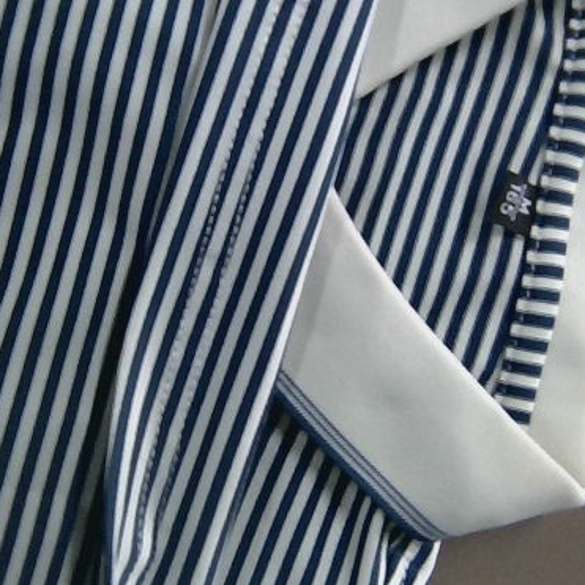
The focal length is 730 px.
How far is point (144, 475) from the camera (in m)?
0.177
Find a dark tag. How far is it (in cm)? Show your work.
Location: (514, 197)
Opposite edges: (506, 228), (522, 178)
Size in the image = √((522 − 506)² + (228 − 178)²) = 52 px
True size ≈ 1.4 cm
Distance from the camera = focal length × true size / size in the image = 730 × 1.4 / 52 = 19.7 cm
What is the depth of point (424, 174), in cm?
19.5
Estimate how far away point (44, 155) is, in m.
0.179
